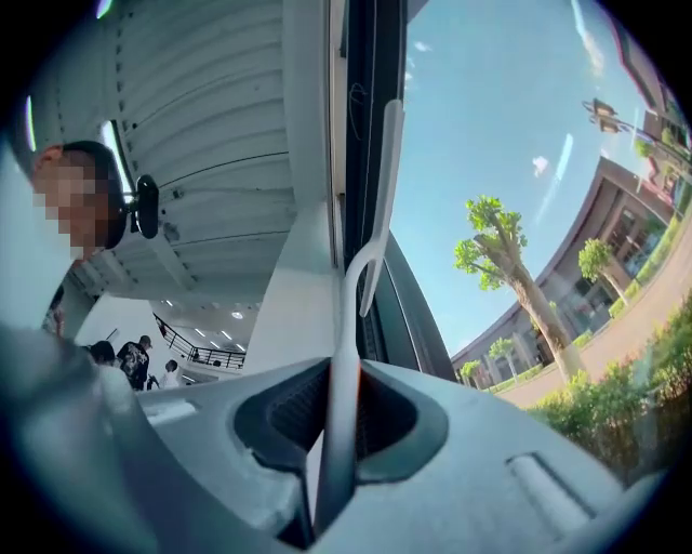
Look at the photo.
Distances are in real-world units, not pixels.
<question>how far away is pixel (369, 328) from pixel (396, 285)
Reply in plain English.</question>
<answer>About 0.131 meters, straight-line.</answer>
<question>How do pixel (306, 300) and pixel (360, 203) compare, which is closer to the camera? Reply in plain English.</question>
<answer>Pretty sure it's pixel (360, 203).</answer>
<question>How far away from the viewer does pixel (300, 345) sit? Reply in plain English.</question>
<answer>Around 0.334 meters.</answer>
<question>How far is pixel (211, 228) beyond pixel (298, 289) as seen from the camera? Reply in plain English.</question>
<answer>Just about 0.887 meters.</answer>
